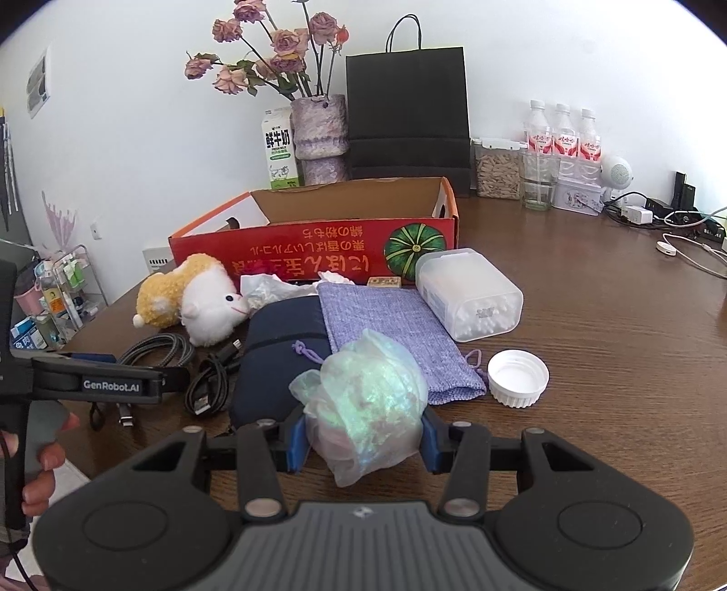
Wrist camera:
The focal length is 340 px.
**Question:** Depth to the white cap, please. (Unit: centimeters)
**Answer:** approx. 19.9cm

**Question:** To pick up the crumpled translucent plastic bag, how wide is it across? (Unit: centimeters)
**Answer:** approx. 4.9cm

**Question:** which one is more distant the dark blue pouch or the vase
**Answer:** the vase

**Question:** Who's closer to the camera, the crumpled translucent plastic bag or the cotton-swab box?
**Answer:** the crumpled translucent plastic bag

